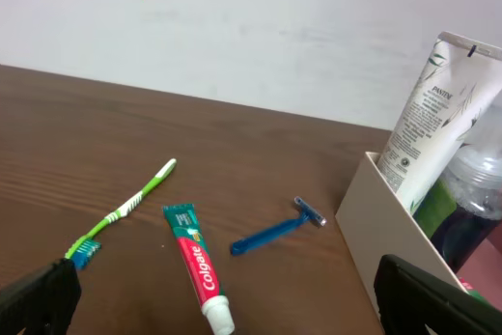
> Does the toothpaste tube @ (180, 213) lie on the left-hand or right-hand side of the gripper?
left
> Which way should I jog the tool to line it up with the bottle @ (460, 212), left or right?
right
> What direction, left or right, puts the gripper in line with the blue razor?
right
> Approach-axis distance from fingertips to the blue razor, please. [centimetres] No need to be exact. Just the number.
19
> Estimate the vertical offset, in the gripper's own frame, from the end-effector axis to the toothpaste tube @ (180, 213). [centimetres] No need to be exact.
12 down
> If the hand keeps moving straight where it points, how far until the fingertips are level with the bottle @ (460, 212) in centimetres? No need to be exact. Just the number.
15
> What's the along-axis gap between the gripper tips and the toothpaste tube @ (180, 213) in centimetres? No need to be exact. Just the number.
20
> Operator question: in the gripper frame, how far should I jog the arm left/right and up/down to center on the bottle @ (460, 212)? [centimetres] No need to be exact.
20 right, 8 down
